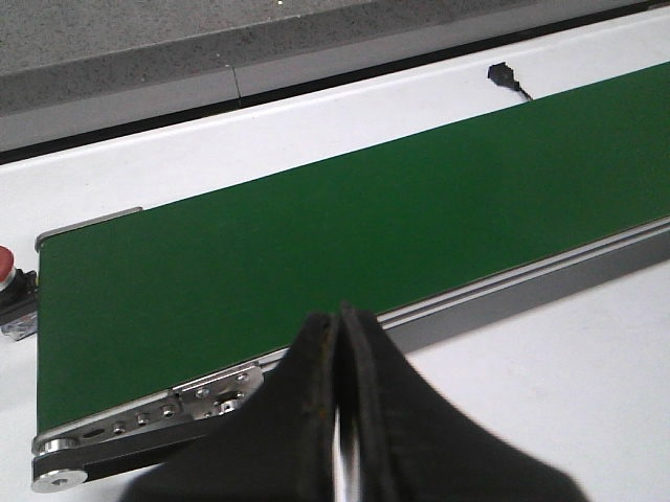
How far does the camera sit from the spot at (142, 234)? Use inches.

Approx. 14.9 inches.

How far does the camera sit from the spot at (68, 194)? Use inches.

Approx. 19.7 inches.

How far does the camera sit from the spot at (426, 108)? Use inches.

Approx. 22.1 inches.

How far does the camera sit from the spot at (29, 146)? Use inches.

Approx. 21.1 inches.

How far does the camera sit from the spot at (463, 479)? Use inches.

Approx. 2.2 inches.

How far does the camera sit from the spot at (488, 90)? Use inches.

Approx. 22.7 inches.

